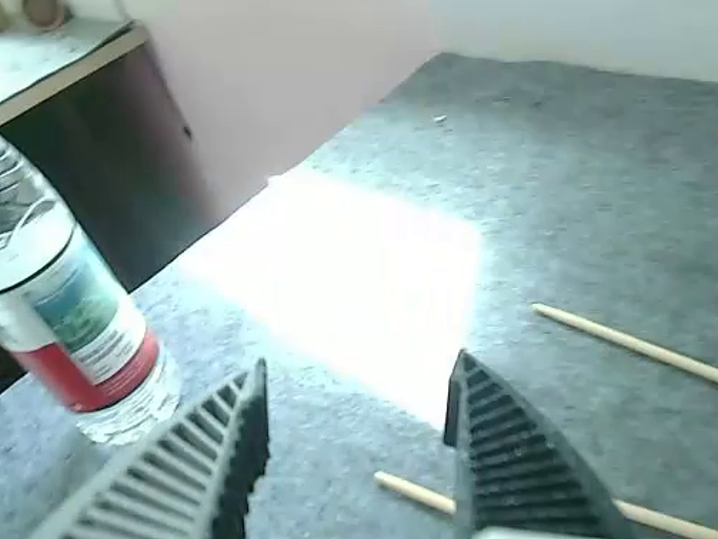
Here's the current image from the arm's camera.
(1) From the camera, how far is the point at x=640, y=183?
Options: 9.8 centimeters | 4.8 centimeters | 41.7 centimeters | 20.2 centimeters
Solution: 41.7 centimeters
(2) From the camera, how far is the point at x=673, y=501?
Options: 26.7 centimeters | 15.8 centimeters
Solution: 26.7 centimeters
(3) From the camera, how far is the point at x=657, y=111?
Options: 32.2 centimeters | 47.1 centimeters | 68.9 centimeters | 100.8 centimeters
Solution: 47.1 centimeters
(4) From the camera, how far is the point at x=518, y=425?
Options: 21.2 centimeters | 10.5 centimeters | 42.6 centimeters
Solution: 10.5 centimeters
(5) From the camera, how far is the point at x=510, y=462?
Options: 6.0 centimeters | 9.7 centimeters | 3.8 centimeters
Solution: 9.7 centimeters
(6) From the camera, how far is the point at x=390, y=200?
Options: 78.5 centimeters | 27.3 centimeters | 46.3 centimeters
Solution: 46.3 centimeters
